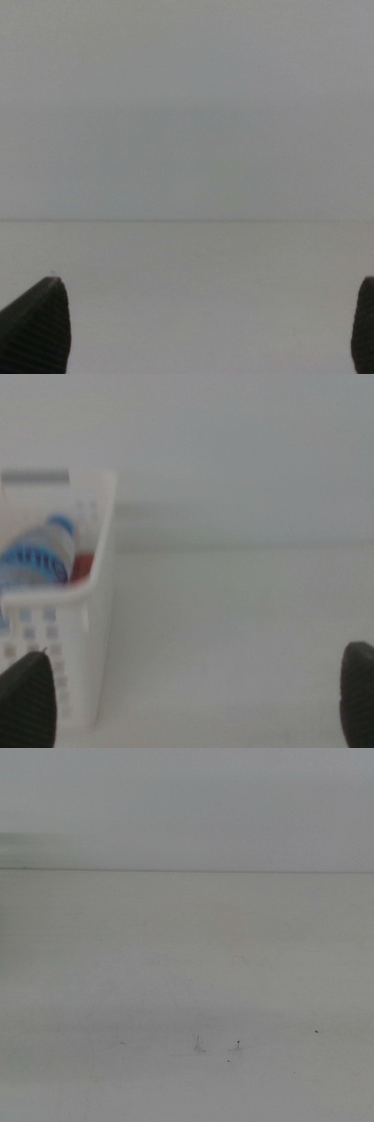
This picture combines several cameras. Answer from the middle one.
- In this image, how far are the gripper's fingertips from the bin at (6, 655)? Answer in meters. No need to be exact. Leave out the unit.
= 0.24
